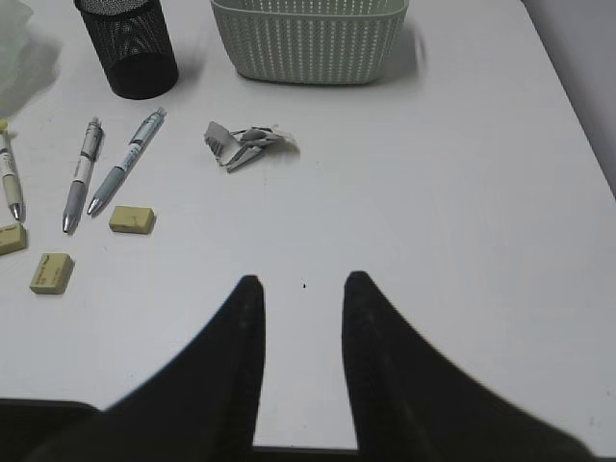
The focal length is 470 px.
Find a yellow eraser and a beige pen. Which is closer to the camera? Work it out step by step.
Yellow eraser: pixel (54, 269), depth: about 37.0 cm
Beige pen: pixel (7, 166), depth: about 45.3 cm
Compare the depths: 37.0 < 45.3
Closer to the camera: yellow eraser
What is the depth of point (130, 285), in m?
0.375
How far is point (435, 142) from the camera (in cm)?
47.1
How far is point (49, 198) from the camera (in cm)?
43.1
